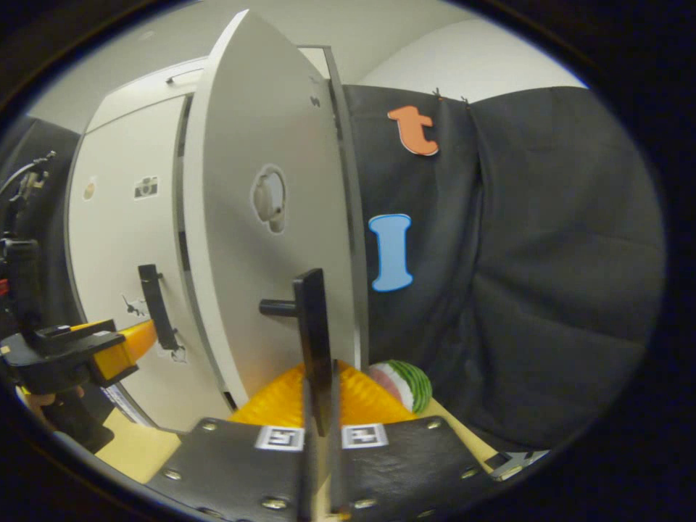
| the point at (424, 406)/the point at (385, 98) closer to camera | The point at (424, 406) |
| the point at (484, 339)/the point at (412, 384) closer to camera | The point at (412, 384) |
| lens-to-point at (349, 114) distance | 0.451 meters |
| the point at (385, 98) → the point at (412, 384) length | 0.696 meters |
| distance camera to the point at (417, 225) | 0.523 meters |
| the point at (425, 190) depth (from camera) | 0.514 meters |
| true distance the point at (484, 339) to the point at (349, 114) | 0.747 meters |
